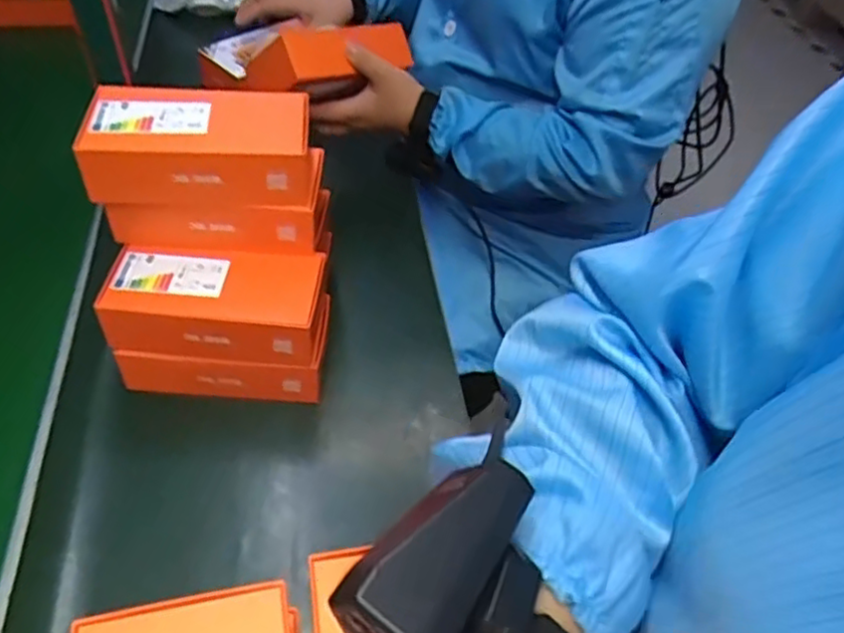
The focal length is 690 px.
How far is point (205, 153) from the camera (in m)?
0.59
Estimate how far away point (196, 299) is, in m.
0.62
